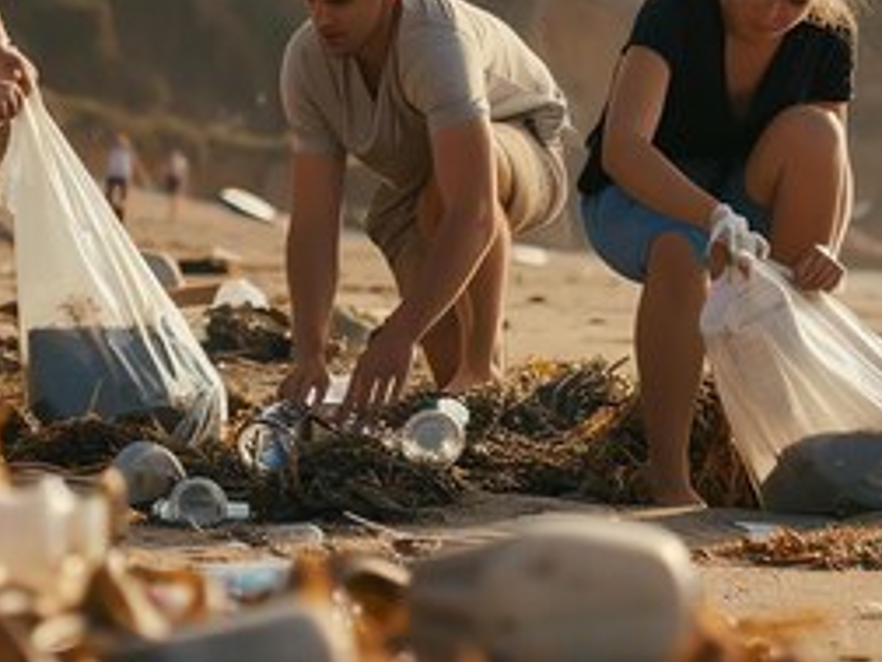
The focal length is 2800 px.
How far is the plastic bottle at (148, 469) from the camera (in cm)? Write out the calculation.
Opposite edges: (127, 501), (184, 466)
Real size ≈ 12.3 cm
Size in the image = sqrt((184 - 127)^2 + (501 - 466)^2) = 67 px
Distance from the camera = focal length * real size / size in the image = 2800 * 12.3 / 67 = 514.0 cm
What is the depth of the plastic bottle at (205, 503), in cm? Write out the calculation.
Opposite edges: (150, 506), (249, 506)
Real size ≈ 17.9 cm
Size in the image = 249 - 150 = 99 px
Distance from the camera = focal length * real size / size in the image = 2800 * 17.9 / 99 = 506.3 cm
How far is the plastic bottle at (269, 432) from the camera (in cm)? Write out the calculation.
Opposite edges: (286, 400), (255, 473)
Real size ≈ 15.5 cm
Size in the image = sqrt((286 - 255)^2 + (473 - 400)^2) = 79 px
Distance from the camera = focal length * real size / size in the image = 2800 * 15.5 / 79 = 549.4 cm
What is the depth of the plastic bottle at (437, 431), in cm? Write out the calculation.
Opposite edges: (397, 431), (467, 431)
Real size ≈ 14.5 cm
Size in the image = 467 - 397 = 70 px
Distance from the camera = focal length * real size / size in the image = 2800 * 14.5 / 70 = 580.0 cm
